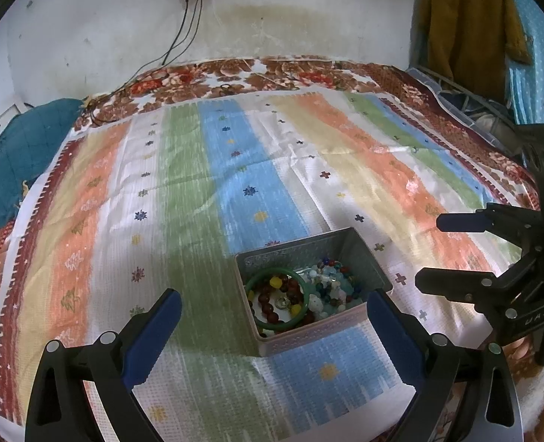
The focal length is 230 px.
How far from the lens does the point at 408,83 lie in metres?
0.872

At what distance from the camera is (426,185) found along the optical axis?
1.387 ft

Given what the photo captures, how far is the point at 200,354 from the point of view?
0.653 feet

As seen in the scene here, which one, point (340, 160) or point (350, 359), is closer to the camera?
point (350, 359)

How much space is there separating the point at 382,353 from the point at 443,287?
0.147 metres

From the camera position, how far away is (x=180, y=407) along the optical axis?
6.14 inches

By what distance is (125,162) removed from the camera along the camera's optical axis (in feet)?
1.385

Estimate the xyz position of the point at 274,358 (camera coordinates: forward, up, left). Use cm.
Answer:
(20.5, -14.1, -0.3)

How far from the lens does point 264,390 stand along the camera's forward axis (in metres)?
0.179

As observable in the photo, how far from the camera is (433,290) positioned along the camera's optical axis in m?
0.110

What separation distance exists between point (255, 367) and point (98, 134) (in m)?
0.748

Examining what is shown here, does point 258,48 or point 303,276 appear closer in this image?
point 303,276

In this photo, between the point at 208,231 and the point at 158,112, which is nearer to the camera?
the point at 208,231

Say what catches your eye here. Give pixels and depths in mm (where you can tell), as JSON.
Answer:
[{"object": "striped cloth", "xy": [210, 190], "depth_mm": 377}, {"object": "small grey metal box", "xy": [312, 337]}, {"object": "floral blanket", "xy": [232, 76], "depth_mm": 757}, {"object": "teal pillow", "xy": [11, 168]}, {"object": "green bangle", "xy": [257, 278]}, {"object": "dark red bead bracelet", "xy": [270, 310]}]

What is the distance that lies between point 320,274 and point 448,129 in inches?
37.40

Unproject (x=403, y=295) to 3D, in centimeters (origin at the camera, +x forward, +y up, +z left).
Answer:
(24.6, -9.3, -16.7)

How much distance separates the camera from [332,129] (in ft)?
1.741

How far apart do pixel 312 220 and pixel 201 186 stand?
0.196 meters
